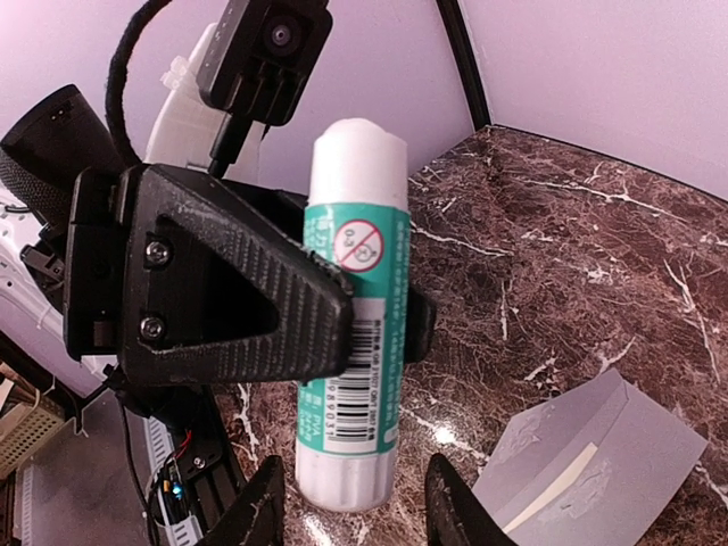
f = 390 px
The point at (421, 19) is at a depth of 62.8 cm.
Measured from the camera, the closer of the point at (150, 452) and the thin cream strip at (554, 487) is the thin cream strip at (554, 487).
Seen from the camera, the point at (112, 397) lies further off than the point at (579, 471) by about 30.3 cm.
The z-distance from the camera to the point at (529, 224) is 49.8 cm.
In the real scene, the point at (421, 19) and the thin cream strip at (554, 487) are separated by 75.7 cm, point to point.
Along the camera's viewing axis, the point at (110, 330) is 11.2 cm out.
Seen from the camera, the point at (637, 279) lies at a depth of 36.8 cm.
